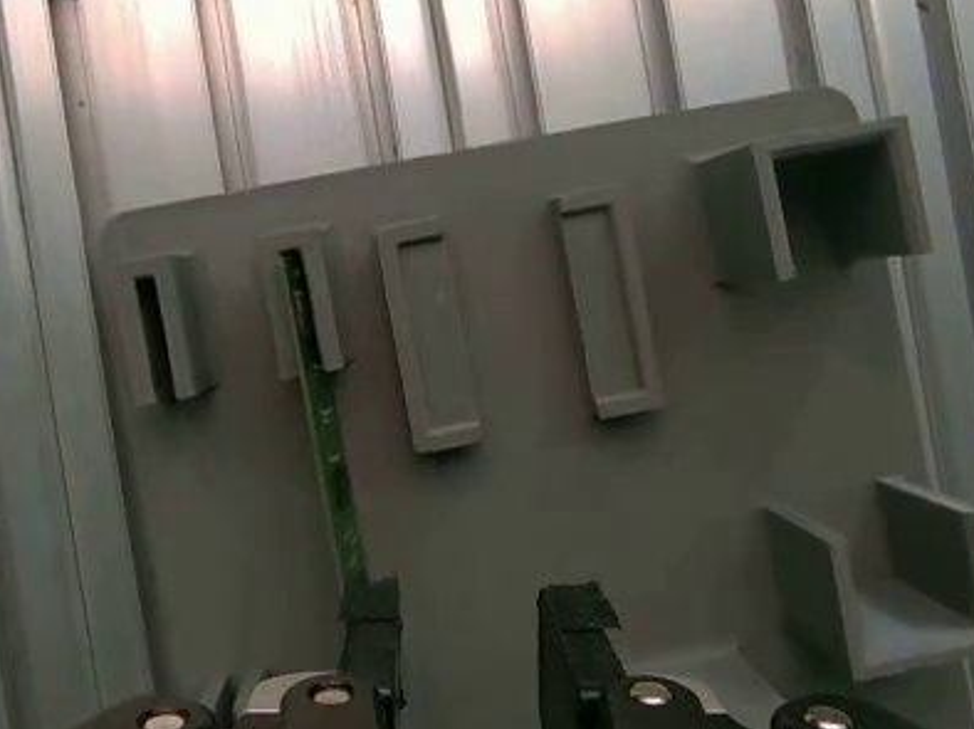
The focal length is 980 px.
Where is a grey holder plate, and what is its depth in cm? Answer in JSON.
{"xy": [614, 339], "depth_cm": 25.2}
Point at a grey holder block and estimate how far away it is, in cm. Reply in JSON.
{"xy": [920, 616], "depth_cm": 23.6}
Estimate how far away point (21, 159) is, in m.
0.268
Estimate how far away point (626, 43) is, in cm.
27.1
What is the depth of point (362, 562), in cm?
25.3
